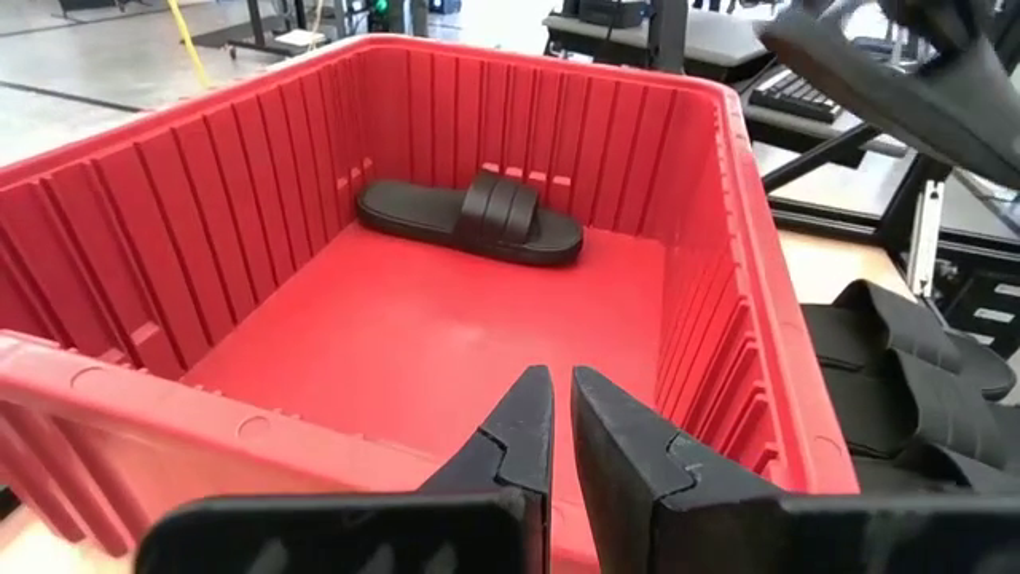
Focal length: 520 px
The width of the black slide located at (490, 222) is 101 millimeters.
The distance of the black slide located at (490, 222) from the bin located at (257, 348) is about 275 millimeters.
At full length, the black slide located at (490, 222) measures close to 274 millimeters.
Measured from the camera, the closer of the black slide located at (490, 222) and the bin is the bin.
